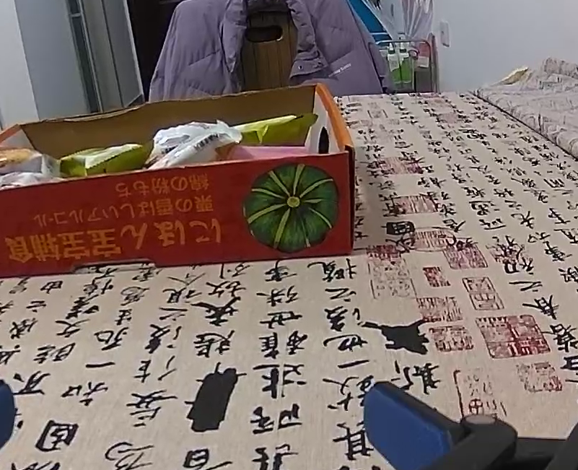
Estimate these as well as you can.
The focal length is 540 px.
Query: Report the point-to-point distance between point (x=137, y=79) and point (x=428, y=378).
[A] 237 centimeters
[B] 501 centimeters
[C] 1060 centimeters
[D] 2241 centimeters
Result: B
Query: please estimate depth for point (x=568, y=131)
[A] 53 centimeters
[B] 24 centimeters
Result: A
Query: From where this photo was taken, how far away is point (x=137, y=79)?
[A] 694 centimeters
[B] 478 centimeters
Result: B
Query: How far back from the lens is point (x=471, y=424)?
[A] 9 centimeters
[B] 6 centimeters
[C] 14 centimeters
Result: A
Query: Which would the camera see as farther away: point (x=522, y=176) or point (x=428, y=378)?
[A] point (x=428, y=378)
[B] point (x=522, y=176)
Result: B
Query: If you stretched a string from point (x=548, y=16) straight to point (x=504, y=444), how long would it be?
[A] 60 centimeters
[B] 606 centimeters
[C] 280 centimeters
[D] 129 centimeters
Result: D
